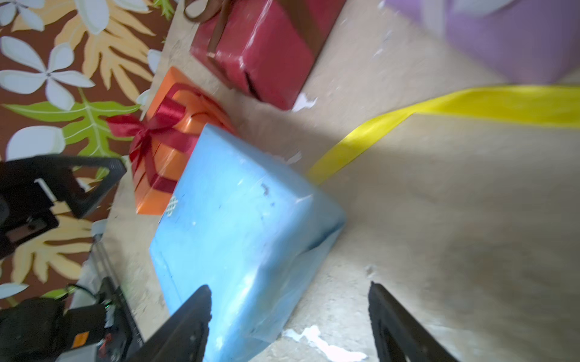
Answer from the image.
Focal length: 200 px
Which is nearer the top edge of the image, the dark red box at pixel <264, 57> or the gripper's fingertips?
the dark red box at pixel <264, 57>

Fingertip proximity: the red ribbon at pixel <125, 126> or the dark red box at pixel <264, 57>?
dark red box

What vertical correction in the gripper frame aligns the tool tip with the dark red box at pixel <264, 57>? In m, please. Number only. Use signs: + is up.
0.099

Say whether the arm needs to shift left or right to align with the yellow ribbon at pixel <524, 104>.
right

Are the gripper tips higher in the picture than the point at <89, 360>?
yes

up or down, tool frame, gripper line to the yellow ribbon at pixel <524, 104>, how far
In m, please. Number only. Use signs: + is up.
0.072

